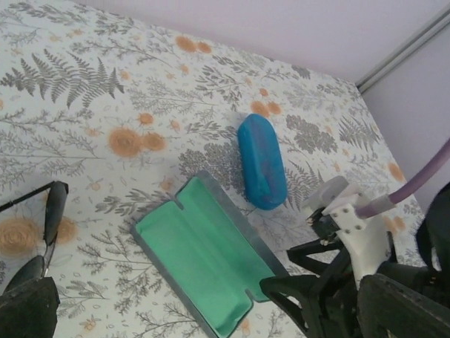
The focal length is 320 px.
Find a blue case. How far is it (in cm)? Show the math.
Pixel: (262, 165)
Endpoints: (242, 164), (281, 159)
Span in pixels = √((281 - 242)² + (164 - 159)²) = 39 px
Real span ≈ 6.1 cm
Depth = focal length × real span / span in pixels = 320 × 6.1 / 39 = 50.1 cm
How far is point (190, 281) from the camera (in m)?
0.363
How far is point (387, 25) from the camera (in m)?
0.696
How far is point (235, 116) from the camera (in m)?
0.550
